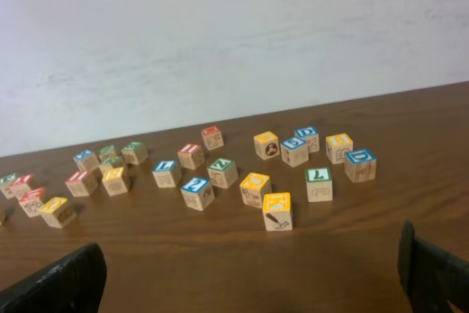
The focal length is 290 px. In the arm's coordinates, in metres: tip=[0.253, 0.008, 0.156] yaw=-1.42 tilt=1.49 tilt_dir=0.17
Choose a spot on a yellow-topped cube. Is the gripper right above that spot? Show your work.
Yellow-topped cube: pixel (256, 184)
Going straight down, the gripper lands: below the image
Gap right in the image ~ -0.015 m
Gap up in the image ~ 0.236 m
Image right, in the arm's axes = (cos(yaw), sin(yaw)) = (cos(-1.42), sin(-1.42)) = (0.150, -0.989)
Image up, in the arm's axes = (-sin(yaw), cos(yaw)) = (0.989, 0.150)
Move = gap right * image right + gap up * image up = -0.015 * (0.150, -0.989) + 0.236 * (0.989, 0.150) = (0.231, 0.050) m
Goal = tip + move = (0.253, 0.008) + (0.231, 0.050) = (0.484, 0.058) m
Distance to move = sqrt(0.231**2 + 0.050**2) = 0.236 m
Lined up (within 0.02 m)? 0.236 >= 0.02, so no
